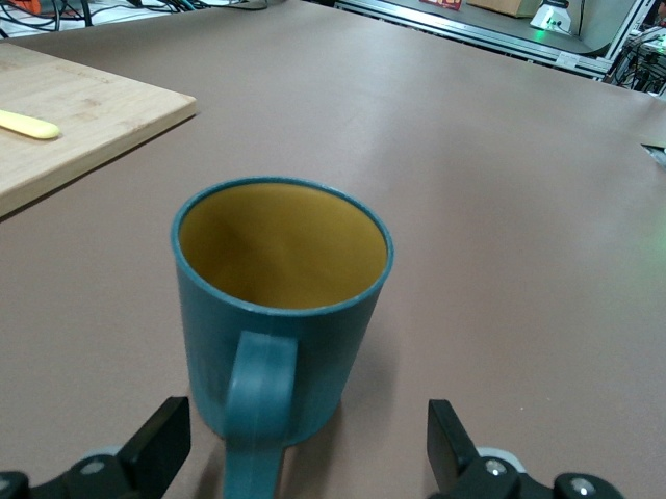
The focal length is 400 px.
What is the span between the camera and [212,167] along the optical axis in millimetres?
360

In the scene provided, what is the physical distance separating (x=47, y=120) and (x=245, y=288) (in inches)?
10.91

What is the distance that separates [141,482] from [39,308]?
14.6 cm

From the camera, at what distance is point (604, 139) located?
69.1 centimetres

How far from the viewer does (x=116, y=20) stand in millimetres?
711

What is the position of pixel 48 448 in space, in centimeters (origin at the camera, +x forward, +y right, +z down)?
(16.1, -11.6, 7.9)

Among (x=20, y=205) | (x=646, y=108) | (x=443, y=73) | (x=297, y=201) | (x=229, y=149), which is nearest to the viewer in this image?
(x=297, y=201)

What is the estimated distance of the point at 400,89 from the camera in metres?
0.69

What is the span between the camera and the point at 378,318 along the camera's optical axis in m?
0.25

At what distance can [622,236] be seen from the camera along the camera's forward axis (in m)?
0.41

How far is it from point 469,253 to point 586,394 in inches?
5.21

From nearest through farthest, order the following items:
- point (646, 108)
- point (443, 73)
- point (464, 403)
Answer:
point (464, 403) < point (443, 73) < point (646, 108)

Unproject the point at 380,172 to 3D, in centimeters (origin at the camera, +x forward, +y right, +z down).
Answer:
(41.9, 4.6, -8.5)

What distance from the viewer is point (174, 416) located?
0.446 feet

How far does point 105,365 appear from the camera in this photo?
0.19m

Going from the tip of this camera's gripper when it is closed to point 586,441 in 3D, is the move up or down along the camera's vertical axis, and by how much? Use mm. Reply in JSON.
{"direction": "down", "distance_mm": 37}

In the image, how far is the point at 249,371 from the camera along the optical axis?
0.11m

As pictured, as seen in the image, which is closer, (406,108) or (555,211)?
(555,211)

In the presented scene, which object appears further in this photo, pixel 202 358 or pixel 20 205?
pixel 20 205

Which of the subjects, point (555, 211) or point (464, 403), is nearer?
point (464, 403)

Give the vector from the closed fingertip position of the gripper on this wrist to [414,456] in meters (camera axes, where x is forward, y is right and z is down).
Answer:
(0.024, 0.047, 0.033)

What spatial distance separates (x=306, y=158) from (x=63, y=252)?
0.23 meters

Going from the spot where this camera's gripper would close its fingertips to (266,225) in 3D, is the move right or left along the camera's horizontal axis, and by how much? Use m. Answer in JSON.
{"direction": "left", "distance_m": 0.021}

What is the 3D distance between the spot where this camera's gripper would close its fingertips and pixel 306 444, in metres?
0.03

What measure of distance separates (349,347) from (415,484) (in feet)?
0.27

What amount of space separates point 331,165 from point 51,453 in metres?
0.32

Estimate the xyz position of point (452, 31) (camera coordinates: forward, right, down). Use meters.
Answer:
(1.684, 0.488, -0.936)
